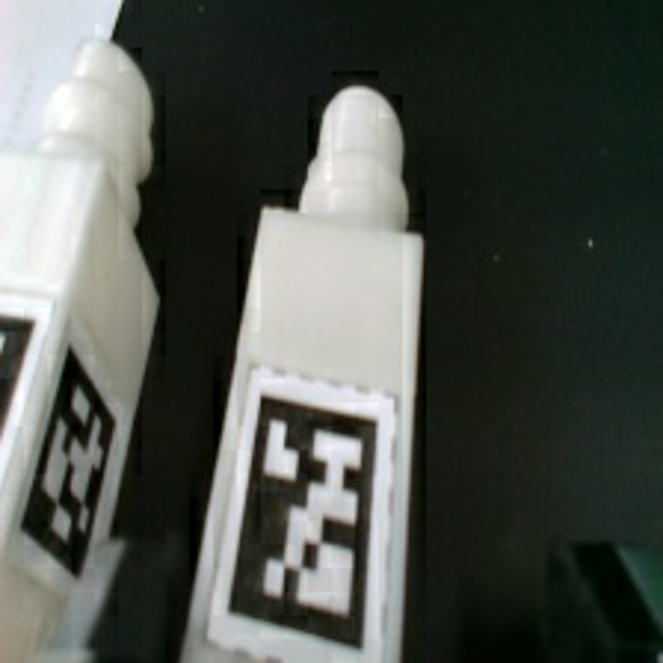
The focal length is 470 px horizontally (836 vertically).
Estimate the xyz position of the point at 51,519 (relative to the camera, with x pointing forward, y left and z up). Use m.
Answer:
(0.082, 0.050, -0.019)

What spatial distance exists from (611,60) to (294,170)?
0.093 meters

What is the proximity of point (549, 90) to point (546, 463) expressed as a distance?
0.064 m

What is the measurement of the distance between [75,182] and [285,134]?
0.188ft

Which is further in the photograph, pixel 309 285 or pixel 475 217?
pixel 475 217

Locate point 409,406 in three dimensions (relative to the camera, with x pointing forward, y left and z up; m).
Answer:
(0.074, -0.012, -0.007)

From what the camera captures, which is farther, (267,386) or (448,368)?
(448,368)

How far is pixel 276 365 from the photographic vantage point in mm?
77

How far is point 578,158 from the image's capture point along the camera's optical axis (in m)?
0.125

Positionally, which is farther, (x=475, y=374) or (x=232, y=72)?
(x=232, y=72)

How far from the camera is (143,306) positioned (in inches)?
4.28

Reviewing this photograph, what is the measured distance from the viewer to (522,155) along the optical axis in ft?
0.416

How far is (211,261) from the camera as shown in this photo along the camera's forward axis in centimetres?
12.1

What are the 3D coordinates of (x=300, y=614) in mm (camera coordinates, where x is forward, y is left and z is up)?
(66, 5, -23)

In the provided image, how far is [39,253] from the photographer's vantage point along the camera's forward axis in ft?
0.284

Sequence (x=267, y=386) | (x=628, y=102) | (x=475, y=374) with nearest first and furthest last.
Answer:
(x=267, y=386)
(x=475, y=374)
(x=628, y=102)

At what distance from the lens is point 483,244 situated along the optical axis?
119 mm

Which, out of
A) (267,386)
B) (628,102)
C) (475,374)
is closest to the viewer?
(267,386)

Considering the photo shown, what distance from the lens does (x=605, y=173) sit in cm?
12.4

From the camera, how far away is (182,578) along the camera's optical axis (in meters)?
0.098

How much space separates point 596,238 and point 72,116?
12.5 cm

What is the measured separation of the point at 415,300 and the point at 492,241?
48 millimetres
